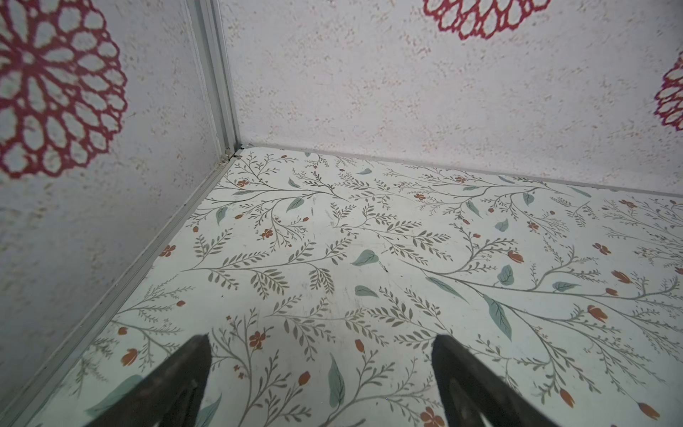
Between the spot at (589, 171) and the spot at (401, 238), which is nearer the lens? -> Should be the spot at (401, 238).
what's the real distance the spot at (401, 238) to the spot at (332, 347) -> ~14.7 cm
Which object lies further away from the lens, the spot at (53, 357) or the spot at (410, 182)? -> The spot at (410, 182) is the farther one.
